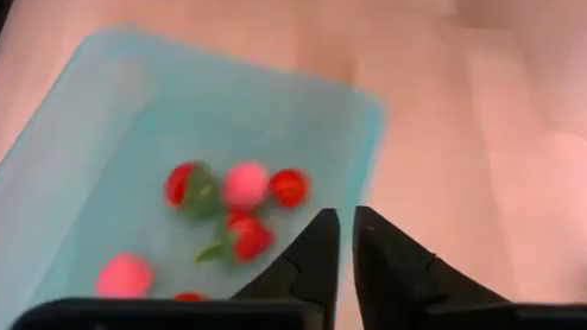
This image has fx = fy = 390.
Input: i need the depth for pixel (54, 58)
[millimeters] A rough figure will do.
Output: 316 mm
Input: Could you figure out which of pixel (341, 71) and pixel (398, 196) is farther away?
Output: Pixel (341, 71)
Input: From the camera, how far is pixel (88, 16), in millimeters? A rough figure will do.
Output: 333 mm
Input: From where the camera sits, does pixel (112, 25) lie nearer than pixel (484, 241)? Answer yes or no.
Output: No
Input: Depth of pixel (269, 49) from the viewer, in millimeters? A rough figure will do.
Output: 315 mm
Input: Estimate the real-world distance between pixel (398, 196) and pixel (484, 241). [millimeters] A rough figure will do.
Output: 63 mm
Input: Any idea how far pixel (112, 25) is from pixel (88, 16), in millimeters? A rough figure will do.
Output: 25 mm
